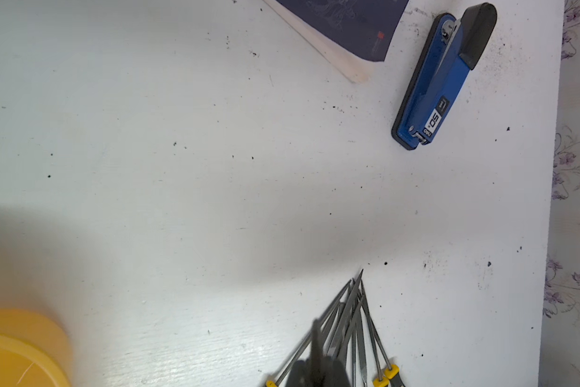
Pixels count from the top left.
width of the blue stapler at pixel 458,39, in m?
0.056 meters
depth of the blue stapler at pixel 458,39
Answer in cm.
33.3 centimeters
